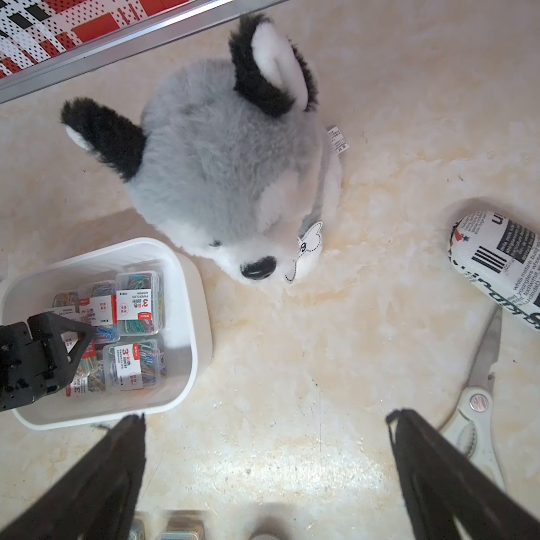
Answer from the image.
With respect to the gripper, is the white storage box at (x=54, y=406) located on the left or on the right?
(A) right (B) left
B
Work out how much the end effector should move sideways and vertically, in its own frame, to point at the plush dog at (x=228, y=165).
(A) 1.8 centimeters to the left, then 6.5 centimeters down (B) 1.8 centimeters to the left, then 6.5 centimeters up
B
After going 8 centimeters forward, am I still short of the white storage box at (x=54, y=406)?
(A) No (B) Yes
B
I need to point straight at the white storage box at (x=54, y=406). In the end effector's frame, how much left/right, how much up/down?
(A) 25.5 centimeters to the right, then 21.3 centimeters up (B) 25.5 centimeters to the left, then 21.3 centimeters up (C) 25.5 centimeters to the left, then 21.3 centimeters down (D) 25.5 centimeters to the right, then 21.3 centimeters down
C
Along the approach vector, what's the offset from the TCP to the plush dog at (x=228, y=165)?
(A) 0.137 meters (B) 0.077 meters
B
